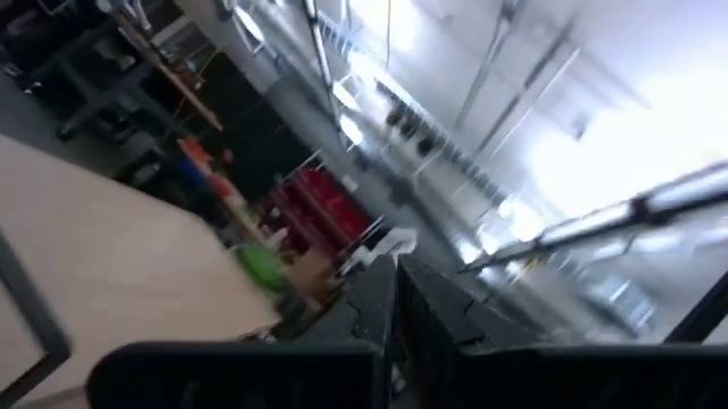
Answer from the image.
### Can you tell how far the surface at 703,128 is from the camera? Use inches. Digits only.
84.7

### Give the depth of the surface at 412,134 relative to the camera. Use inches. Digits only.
185.6

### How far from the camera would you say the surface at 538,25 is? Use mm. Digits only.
2542

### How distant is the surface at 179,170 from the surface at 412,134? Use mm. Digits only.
2800

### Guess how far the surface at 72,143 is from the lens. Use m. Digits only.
3.037

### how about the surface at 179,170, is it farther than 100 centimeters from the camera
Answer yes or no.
yes

